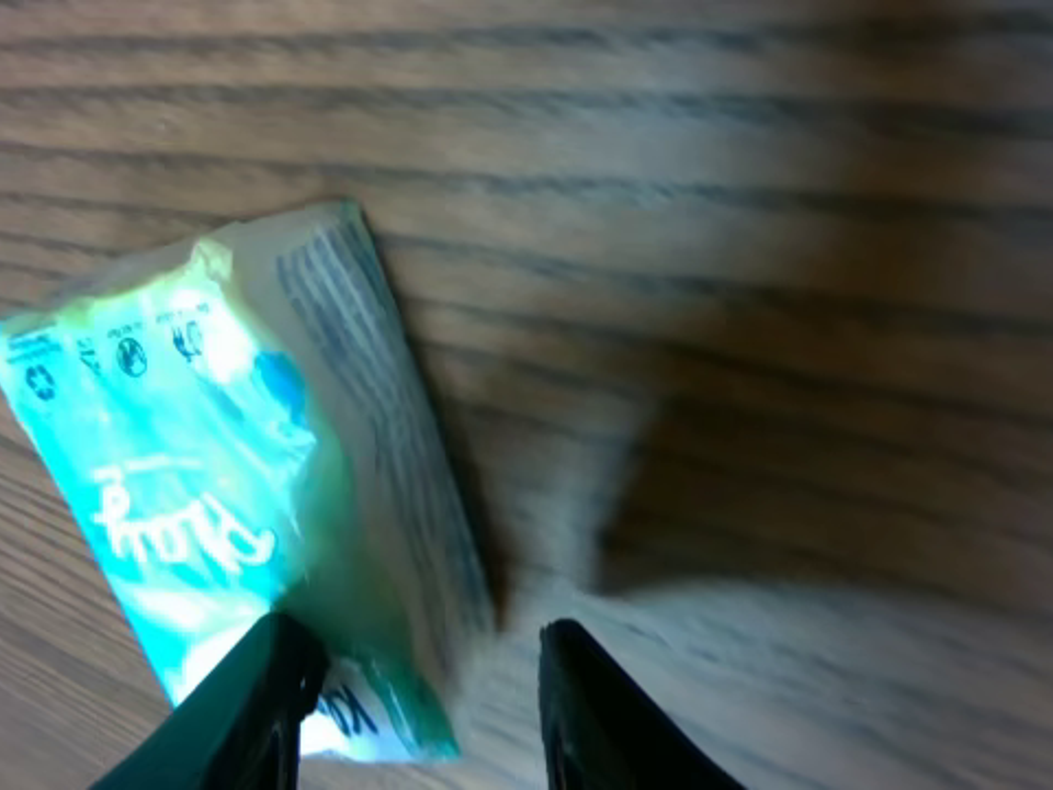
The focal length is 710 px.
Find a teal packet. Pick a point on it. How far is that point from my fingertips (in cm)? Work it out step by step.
Where the fingertips would meet: pixel (437, 653), depth ~ 9.5 cm
Teal packet: pixel (209, 380), depth ~ 7.7 cm
Ahead = object depth - fingertip depth = 7.7 - 9.5 = -1.8 cm
Right of the fingertips ~ -2.5 cm
Down from the fingertips ~ -3.6 cm
Straight-line distance = sqrt(ahead**2 + right**2 + down**2) = sqrt((-1.8)**2 + (-2.5)**2 + (-3.6)**2) = 4.7 cm
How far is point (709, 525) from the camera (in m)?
0.091
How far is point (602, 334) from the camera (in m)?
0.087
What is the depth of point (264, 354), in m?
0.075
